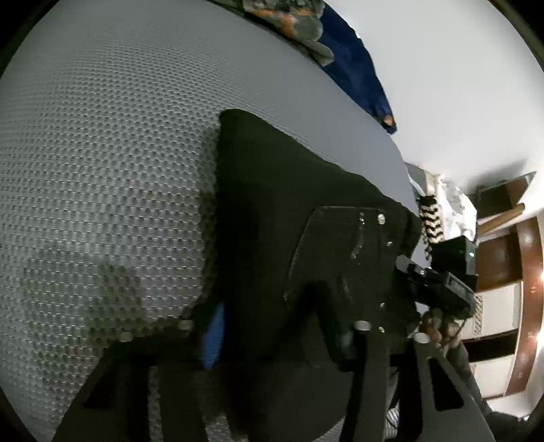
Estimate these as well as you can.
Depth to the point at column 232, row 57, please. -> 6.9 in.
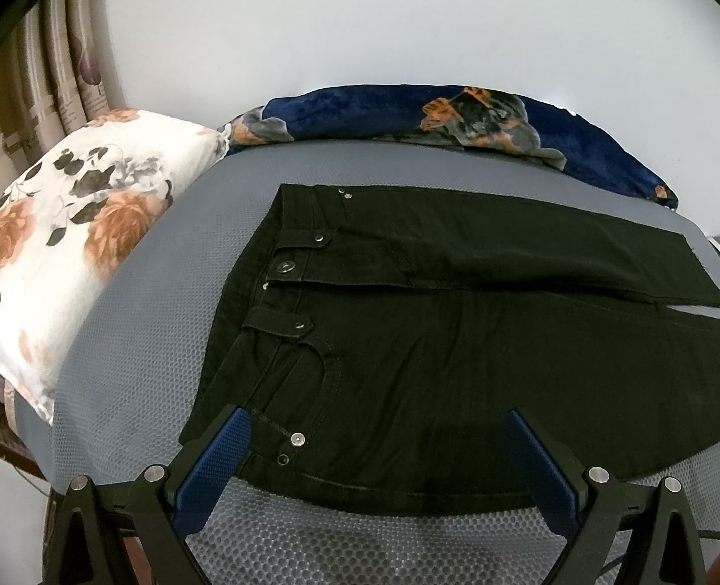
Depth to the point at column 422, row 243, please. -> 11.7 in.
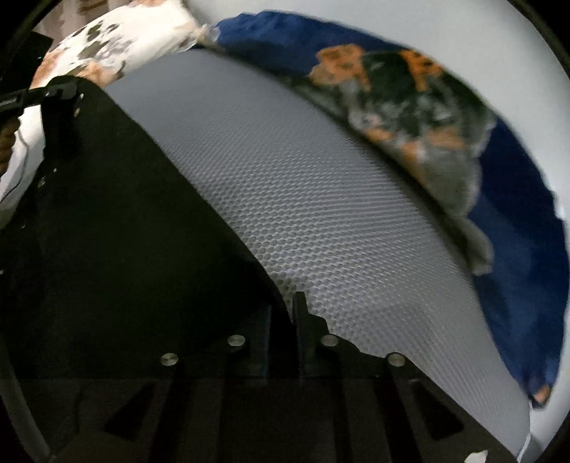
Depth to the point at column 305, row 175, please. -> 7.8 in.
